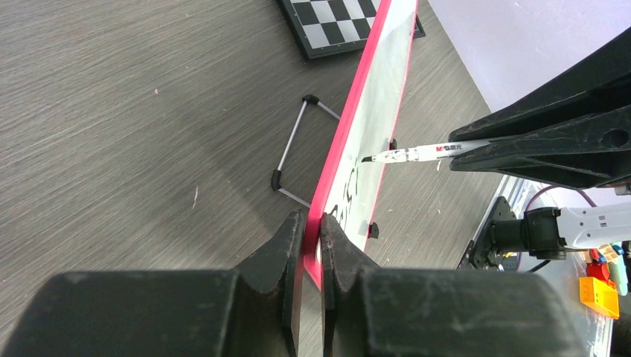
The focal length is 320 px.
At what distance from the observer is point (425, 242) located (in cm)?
54.1

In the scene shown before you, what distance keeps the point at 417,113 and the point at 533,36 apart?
315 millimetres

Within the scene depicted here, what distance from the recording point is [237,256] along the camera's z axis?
1.178ft

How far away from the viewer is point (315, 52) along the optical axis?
18.24 inches

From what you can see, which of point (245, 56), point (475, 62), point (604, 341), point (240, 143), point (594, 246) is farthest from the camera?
point (604, 341)

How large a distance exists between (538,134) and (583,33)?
654 millimetres

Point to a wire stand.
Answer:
(276, 180)

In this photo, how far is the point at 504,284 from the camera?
3.3 cm

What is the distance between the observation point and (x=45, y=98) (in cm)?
29.1

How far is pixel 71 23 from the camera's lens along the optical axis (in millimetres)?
316

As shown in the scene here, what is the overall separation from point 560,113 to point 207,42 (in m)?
0.372

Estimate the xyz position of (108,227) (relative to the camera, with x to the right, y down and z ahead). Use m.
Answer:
(-0.193, 0.044, 0.298)

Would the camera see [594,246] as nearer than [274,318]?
No

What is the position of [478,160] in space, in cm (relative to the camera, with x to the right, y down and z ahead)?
(9.5, -1.2, 18.6)

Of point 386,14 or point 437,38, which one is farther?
point 437,38

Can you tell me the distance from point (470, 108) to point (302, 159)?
19.01 inches

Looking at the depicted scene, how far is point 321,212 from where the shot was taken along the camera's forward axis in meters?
0.138

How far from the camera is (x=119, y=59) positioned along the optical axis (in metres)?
0.334
